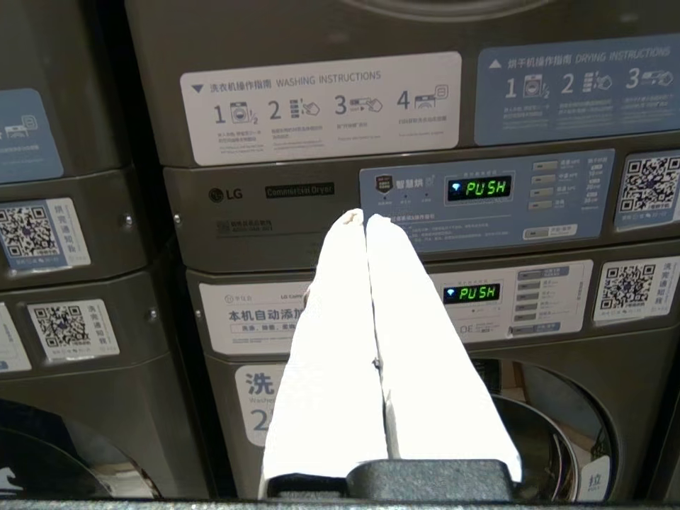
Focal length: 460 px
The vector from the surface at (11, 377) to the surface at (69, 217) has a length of 260 mm.
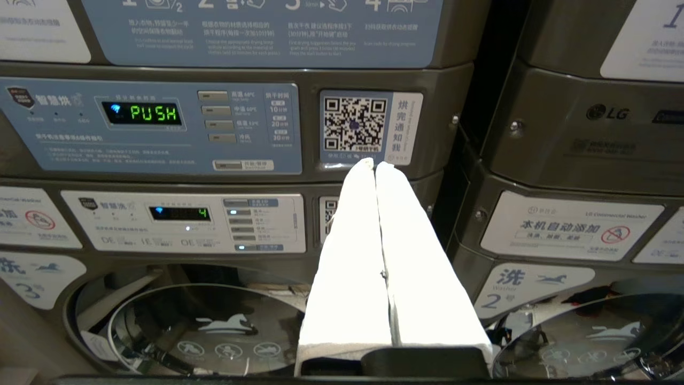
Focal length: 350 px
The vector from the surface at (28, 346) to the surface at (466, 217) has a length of 881 mm.
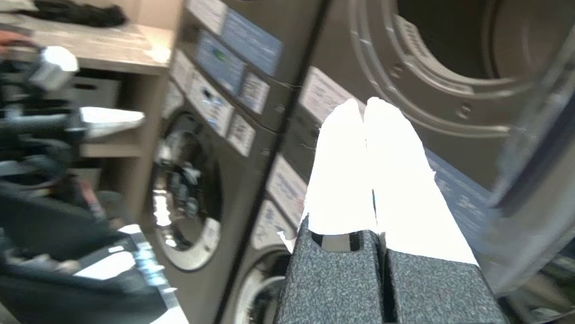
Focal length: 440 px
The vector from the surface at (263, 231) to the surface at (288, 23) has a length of 520 mm.
